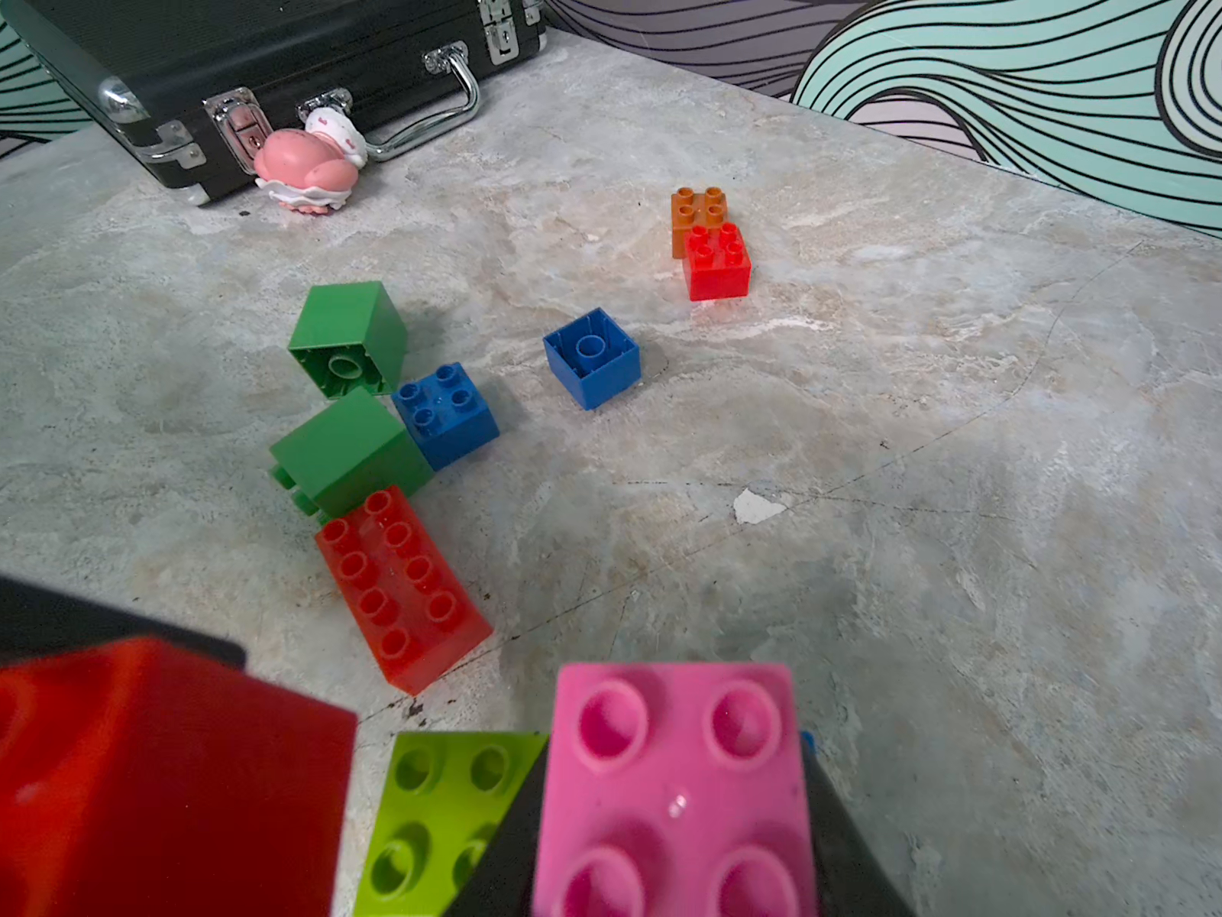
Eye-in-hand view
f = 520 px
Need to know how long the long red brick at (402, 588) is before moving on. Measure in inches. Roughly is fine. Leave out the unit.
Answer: 3
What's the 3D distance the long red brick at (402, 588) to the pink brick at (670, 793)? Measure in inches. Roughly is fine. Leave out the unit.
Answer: 6
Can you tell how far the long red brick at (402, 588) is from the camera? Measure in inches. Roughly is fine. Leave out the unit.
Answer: 7
